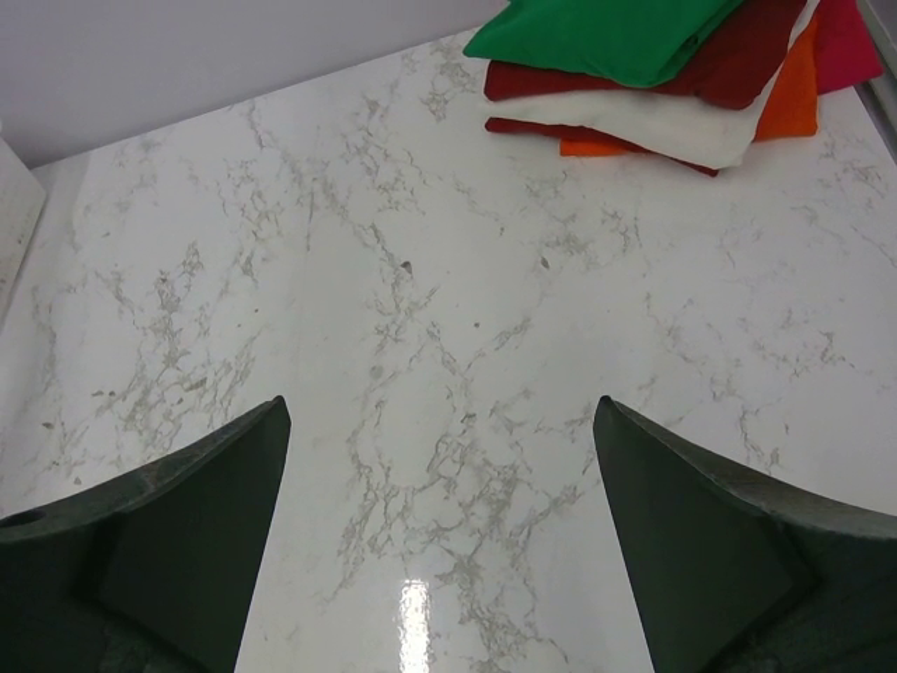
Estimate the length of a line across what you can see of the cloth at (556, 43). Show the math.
Physical span ≈ 18.6 cm
Opposite edges: (470, 43), (702, 43)
Span in pixels = 702 − 470 = 232 px
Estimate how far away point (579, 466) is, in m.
0.395
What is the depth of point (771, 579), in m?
0.069
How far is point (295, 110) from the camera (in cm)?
67.4
